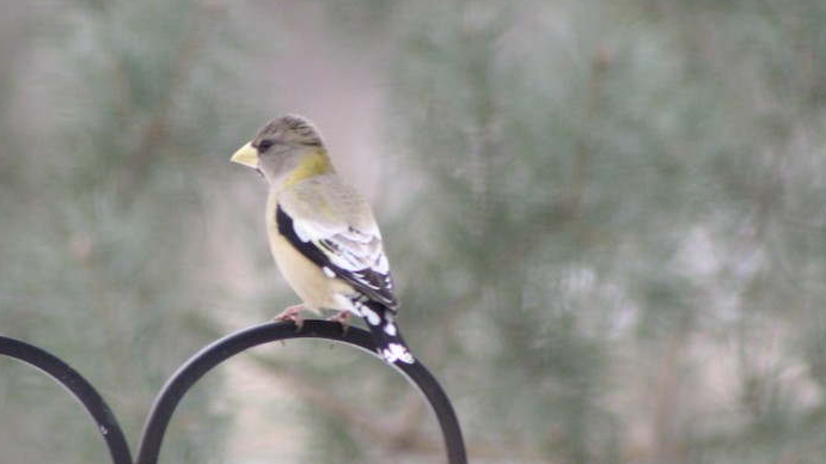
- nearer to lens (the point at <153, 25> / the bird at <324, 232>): The bird at <324, 232>.
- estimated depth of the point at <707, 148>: 5 feet.
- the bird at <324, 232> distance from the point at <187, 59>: 1 foot.
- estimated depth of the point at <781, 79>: 5 feet.
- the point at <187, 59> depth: 5 feet.
